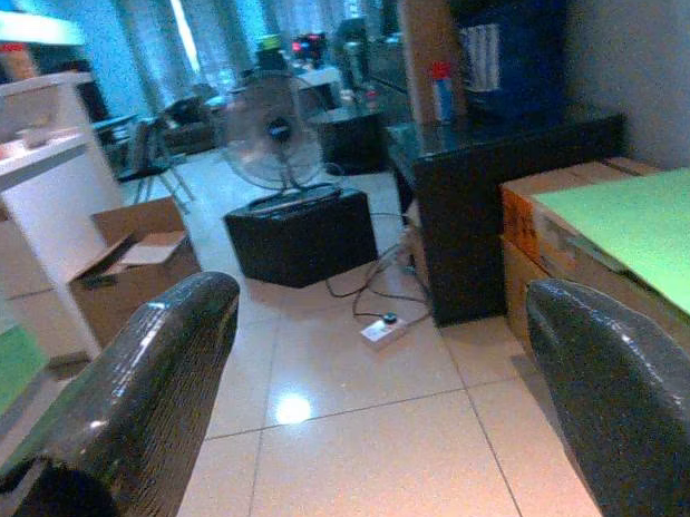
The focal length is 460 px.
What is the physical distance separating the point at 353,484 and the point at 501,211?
0.722 metres

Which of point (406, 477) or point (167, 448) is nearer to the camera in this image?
point (167, 448)

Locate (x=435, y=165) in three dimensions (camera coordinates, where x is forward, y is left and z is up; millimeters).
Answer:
(1063, -214, 217)

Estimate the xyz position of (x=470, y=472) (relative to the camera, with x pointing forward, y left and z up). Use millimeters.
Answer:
(895, -253, -431)

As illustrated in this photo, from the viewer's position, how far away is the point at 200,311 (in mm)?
81

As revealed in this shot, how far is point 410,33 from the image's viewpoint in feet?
4.177

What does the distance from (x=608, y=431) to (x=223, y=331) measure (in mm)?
71

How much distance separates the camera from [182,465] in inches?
2.96

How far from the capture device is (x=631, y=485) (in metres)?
0.065

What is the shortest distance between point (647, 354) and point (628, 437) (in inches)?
0.49

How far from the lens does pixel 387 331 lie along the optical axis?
50.19 inches

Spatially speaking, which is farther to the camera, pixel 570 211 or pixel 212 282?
pixel 570 211

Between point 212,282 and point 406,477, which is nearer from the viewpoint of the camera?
point 212,282

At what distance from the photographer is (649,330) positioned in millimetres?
71

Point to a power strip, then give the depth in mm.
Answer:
[385, 327], 1295 mm

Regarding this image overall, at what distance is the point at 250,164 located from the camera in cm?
158.5

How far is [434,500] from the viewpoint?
0.863 metres

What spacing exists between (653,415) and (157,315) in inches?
2.98
